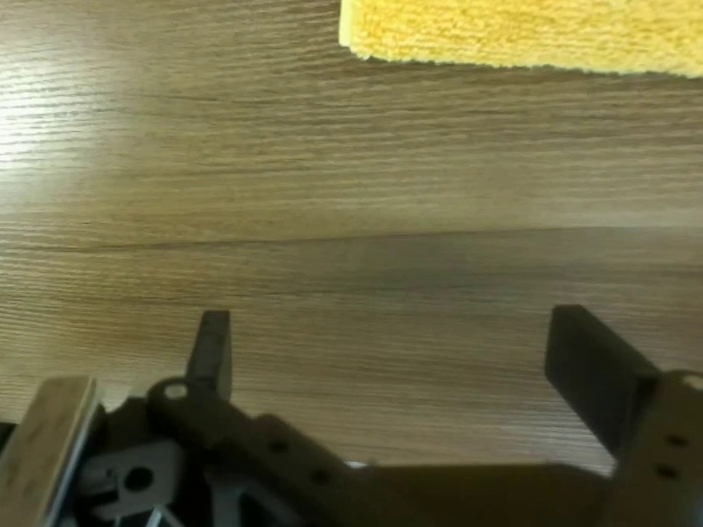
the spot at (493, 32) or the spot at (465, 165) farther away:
the spot at (465, 165)
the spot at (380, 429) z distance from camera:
33.6 centimetres
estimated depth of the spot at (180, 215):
27.4 centimetres
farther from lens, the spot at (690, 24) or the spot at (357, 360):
the spot at (357, 360)
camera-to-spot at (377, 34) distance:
19.8 centimetres
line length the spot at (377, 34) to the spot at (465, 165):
6.5 centimetres
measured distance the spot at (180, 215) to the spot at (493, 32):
15.8 centimetres
